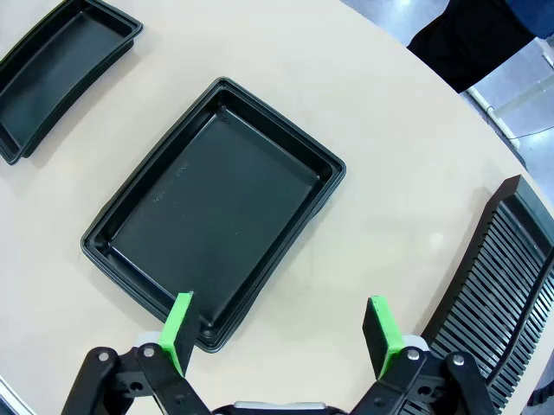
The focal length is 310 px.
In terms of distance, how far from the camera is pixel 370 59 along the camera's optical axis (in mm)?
314

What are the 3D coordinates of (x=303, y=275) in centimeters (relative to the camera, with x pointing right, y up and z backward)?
(2.4, -5.2, -26.6)

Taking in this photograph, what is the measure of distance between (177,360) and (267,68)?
0.911ft

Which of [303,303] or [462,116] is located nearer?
[303,303]

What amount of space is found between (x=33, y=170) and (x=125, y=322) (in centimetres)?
17.8

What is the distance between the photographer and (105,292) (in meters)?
0.237

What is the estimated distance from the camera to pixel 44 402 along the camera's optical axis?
0.672 feet

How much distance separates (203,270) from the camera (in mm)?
253

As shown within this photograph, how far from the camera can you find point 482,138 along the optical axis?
324mm

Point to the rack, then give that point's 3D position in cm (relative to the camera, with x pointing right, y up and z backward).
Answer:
[493,286], at (23.6, -7.7, -27.2)

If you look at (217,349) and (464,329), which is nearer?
(217,349)

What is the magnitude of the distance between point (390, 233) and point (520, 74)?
2.329 m

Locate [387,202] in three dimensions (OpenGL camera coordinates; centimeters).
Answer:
(10.8, 1.3, -28.8)

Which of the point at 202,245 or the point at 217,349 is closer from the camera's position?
the point at 217,349

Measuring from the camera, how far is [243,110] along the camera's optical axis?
0.864 feet

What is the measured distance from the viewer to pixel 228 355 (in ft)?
0.804

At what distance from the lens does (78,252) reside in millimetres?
238

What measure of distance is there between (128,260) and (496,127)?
1.908 metres
